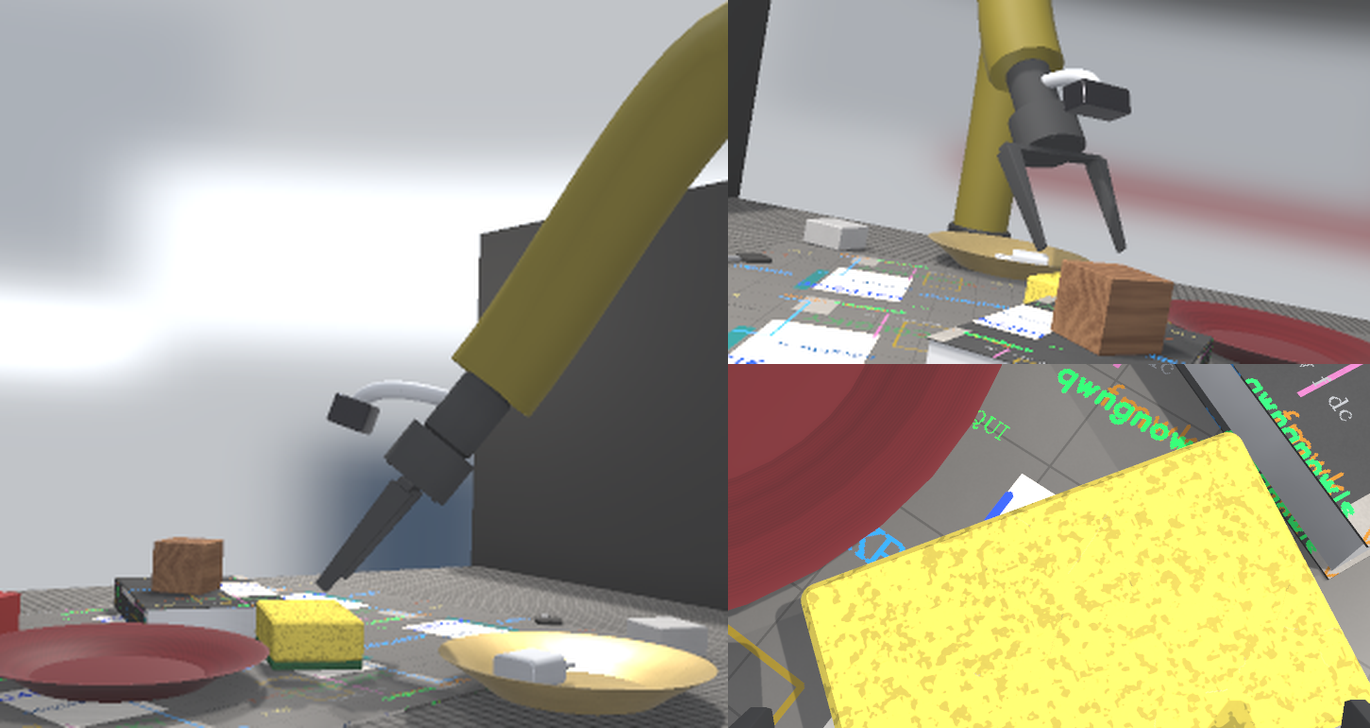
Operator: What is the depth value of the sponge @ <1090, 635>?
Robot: 14.2 cm
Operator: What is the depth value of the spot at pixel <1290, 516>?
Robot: 18.3 cm
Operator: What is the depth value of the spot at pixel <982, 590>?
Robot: 14.6 cm
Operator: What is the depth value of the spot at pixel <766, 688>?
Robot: 17.7 cm
